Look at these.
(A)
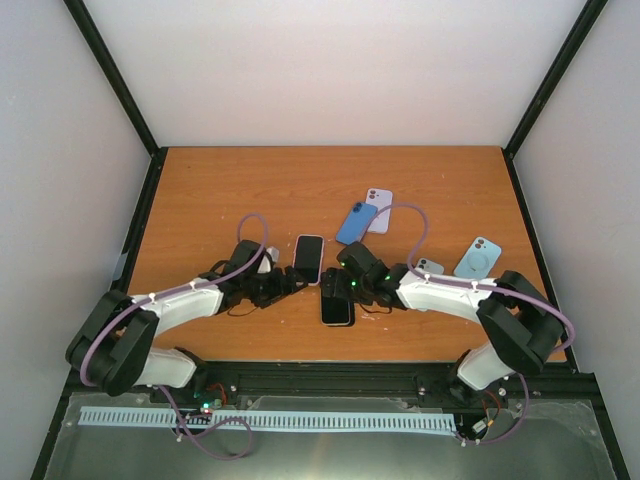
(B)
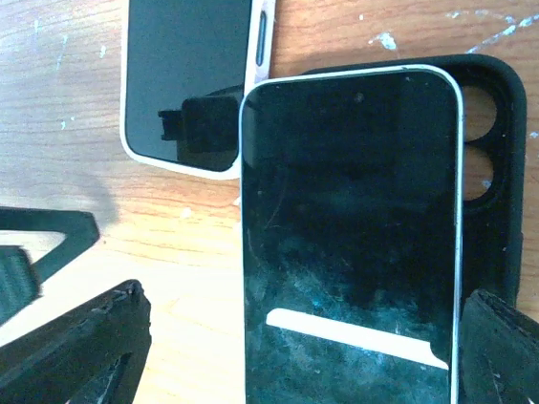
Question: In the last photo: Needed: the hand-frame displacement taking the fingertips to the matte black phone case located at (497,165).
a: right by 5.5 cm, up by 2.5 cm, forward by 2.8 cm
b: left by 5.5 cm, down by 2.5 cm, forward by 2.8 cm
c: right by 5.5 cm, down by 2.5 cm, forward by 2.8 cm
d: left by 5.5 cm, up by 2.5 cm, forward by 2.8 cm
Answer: a: right by 5.5 cm, up by 2.5 cm, forward by 2.8 cm

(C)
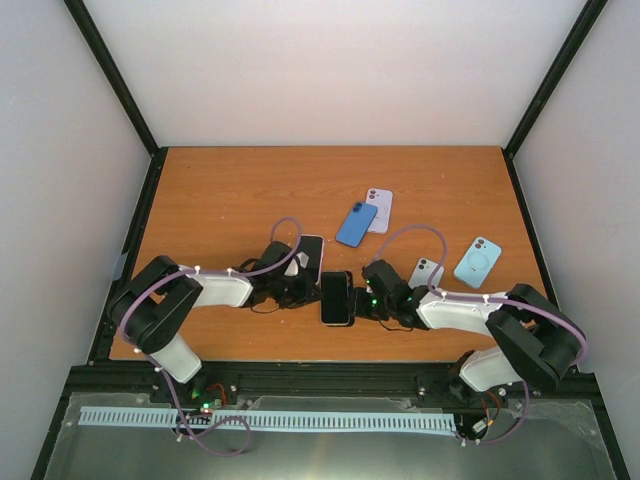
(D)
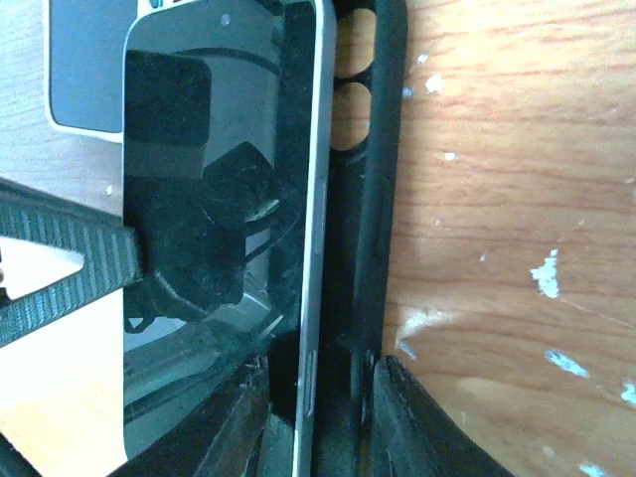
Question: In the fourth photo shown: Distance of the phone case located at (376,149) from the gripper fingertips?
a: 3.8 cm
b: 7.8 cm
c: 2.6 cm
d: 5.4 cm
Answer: d: 5.4 cm

